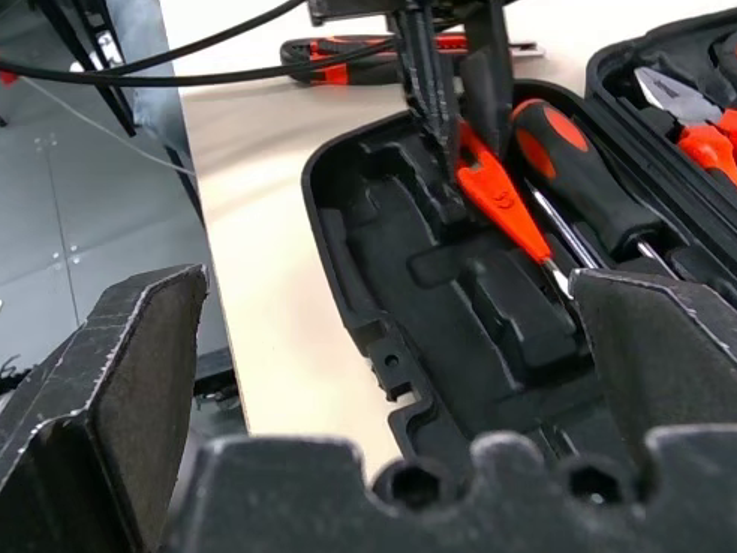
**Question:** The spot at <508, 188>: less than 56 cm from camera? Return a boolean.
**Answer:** True

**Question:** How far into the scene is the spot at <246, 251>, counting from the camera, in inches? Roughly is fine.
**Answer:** 11

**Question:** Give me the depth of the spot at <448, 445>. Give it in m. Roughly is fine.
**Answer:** 0.19

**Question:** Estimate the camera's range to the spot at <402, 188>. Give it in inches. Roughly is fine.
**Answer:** 11

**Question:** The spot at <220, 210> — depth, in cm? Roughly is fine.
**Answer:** 29

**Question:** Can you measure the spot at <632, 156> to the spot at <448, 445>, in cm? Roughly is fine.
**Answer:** 15

